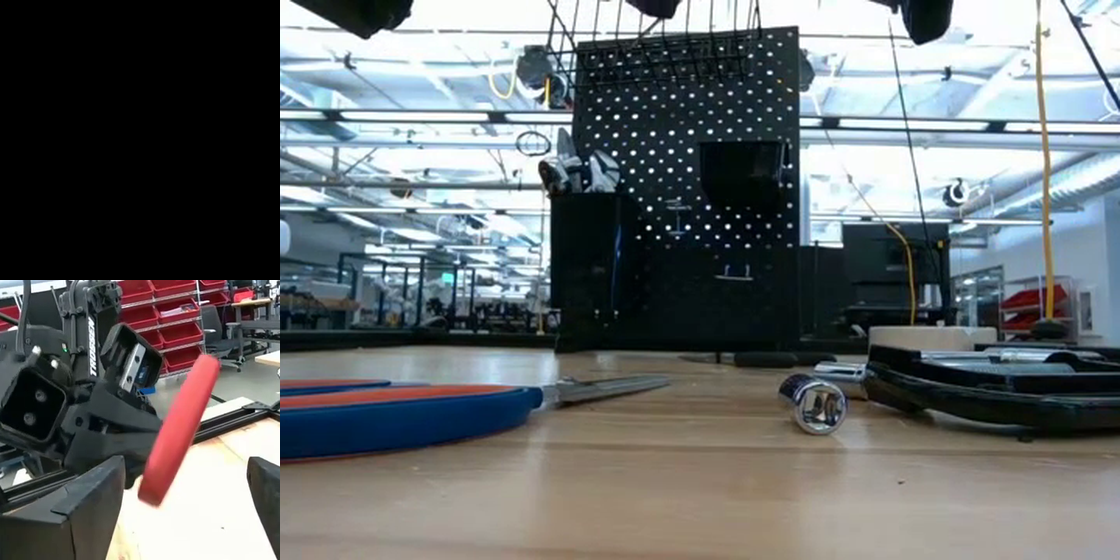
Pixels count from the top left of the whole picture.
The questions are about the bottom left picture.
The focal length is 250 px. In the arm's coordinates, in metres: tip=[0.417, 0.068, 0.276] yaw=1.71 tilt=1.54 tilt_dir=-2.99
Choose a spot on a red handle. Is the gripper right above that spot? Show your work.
Red handle: pixel (177, 432)
Spot straight below the gripper: (186, 463)
Error right in the image ≈ -0.001 m
Error up in the image ≈ 0.001 m
Image right, in the arm's axes = (cos(yaw), sin(yaw)) = (cos(1.71), sin(1.71)) = (-0.139, 0.990)
Image up, in the arm's axes = (-sin(yaw), cos(yaw)) = (-0.990, -0.139)
Move = error right × image right + error up × image up = -0.001 × (-0.139, 0.990) + 0.001 × (-0.990, -0.139) = (-0.001, -0.001) m
Target = tip + move = (0.417, 0.068) + (-0.001, -0.001) = (0.416, 0.067) m
Distance to move = √((-0.001)² + (-0.001)²) = 0.001 m
Lined up (within 0.02 m)? 0.001 < 0.02, so yes
